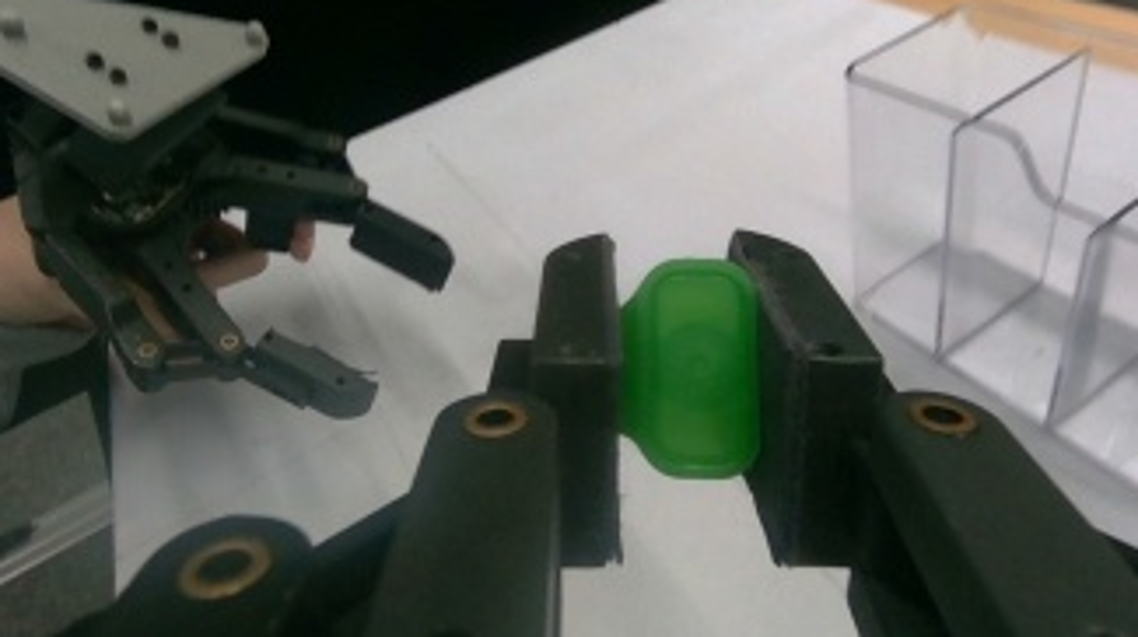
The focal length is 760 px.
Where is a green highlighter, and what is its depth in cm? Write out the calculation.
Location: (691, 400)
Endpoints: (689, 260), (689, 474)
Size in the image = 474 - 260 = 214 px
Actual size ≈ 2.5 cm
Distance from the camera = focal length · actual size / size in the image = 760 · 2.5 / 214 = 8.9 cm
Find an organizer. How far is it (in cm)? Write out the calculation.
Location: (1104, 173)
Endpoints: (1047, 427), (1135, 41)
Size in the image = √((1135 - 1047)² + (427 - 41)²) = 396 px
Actual size ≈ 11.8 cm
Distance from the camera = focal length · actual size / size in the image = 760 · 11.8 / 396 = 22.6 cm
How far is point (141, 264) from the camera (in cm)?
24.4
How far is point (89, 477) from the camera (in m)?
1.249
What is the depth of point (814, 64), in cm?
45.6
